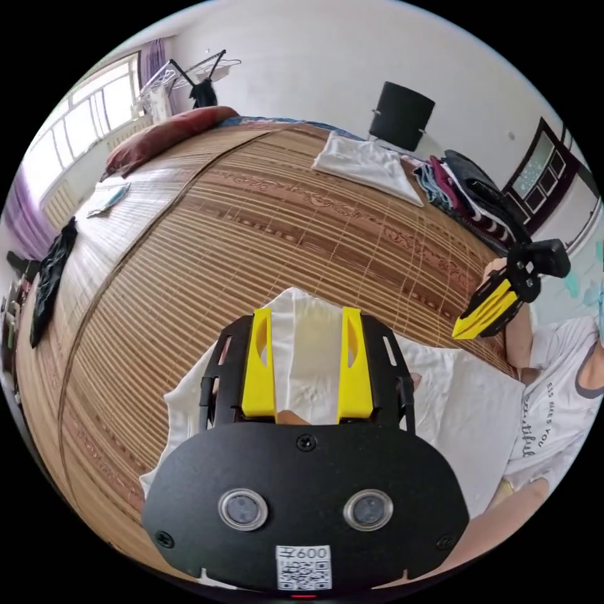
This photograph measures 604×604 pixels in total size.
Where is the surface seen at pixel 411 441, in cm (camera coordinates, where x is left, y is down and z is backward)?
(-3.7, 4.6, -4.3)

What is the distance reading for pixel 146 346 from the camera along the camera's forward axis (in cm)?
24.0

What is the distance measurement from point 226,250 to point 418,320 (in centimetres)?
42.2

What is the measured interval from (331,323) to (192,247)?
32.5cm

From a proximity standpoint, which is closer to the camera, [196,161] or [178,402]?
[178,402]

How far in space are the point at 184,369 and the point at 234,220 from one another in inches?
12.52

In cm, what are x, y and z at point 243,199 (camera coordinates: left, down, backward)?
(14.2, -25.2, -36.0)

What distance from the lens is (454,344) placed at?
0.32m

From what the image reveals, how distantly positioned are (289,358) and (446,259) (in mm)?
443

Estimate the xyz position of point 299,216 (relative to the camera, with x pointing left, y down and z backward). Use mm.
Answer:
(8, -194, -355)

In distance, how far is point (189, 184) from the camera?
364 mm

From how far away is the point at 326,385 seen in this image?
26.6 cm

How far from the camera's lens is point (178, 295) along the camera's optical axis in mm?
286

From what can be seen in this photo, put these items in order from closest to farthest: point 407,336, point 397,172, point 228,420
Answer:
point 228,420 < point 407,336 < point 397,172

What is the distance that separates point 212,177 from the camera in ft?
1.22

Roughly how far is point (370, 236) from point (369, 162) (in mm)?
415

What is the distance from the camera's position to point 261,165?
15.61 inches

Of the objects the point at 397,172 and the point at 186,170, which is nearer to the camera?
the point at 186,170

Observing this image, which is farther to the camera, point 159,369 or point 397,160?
point 397,160

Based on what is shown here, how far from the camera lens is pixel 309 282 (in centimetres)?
32.7

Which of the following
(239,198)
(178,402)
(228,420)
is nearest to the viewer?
(228,420)

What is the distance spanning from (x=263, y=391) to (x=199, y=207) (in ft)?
1.55

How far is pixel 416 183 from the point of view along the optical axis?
21.01 inches
